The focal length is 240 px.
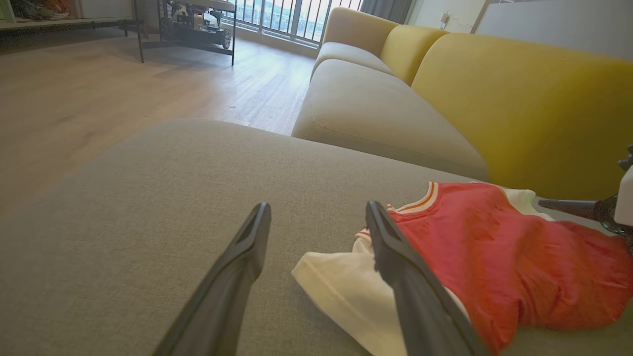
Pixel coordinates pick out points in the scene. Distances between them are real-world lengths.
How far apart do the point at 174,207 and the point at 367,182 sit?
0.246 meters

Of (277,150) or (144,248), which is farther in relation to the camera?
(277,150)

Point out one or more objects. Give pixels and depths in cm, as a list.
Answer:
- sofa [371,109]: 76.6 cm

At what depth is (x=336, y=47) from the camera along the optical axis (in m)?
2.075

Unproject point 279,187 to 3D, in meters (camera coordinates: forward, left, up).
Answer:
(0.300, 0.047, 0.002)

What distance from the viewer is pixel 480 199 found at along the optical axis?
30.7 cm

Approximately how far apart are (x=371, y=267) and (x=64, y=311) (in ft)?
0.716

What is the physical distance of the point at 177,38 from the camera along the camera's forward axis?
2292 millimetres

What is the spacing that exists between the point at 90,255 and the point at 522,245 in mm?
403

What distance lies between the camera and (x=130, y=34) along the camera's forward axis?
2181mm

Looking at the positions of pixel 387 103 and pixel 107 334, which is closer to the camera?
pixel 107 334

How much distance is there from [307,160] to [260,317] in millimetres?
242

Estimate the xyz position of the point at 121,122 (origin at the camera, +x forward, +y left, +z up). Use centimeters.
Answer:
(103.8, 86.5, 29.2)

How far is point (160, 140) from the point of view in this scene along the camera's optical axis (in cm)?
35.0

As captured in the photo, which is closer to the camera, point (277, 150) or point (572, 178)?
point (277, 150)

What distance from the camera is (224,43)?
8.297 ft

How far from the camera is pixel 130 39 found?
205.7cm

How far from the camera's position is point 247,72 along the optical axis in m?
2.069
